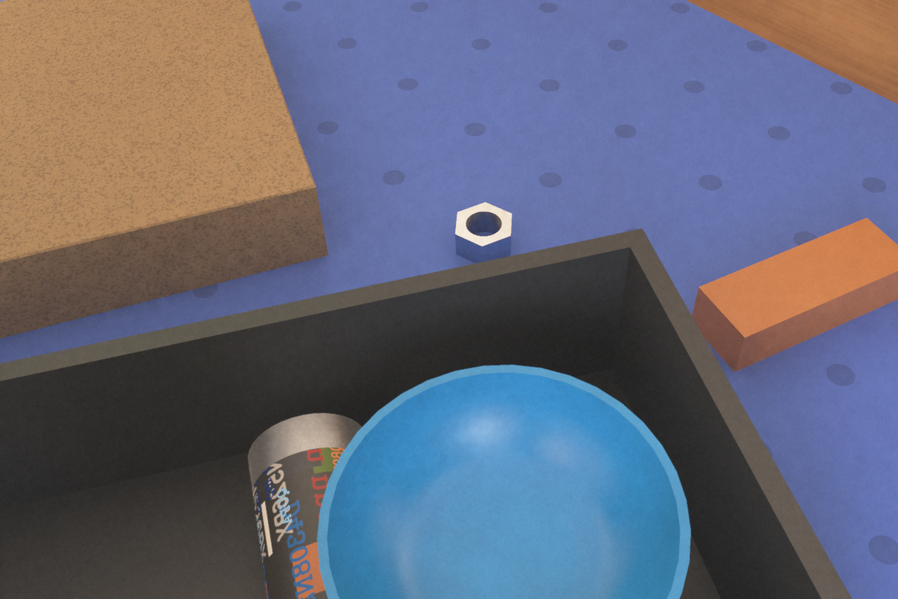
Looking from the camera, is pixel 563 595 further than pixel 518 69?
No

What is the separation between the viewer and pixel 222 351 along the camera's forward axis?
1.128ft

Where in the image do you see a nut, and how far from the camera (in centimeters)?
(483, 223), 46.9 centimeters

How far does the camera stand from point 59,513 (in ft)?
1.231

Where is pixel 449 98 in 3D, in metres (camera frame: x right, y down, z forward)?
(0.000, -0.112, 0.546)

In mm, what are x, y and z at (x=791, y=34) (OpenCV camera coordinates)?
(237, -183, 681)

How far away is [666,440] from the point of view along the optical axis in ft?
1.197

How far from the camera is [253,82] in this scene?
0.486m

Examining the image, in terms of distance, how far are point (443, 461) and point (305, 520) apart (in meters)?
0.050

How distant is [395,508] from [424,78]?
12.02 inches

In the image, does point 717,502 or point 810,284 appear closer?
point 717,502

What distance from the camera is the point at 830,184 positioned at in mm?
488

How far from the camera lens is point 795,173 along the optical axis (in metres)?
0.494

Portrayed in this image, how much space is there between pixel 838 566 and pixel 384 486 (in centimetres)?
16.8

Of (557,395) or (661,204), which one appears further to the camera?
(661,204)

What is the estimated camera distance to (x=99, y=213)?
426 mm

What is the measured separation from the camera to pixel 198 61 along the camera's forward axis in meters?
0.500

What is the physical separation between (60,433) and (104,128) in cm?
17.3
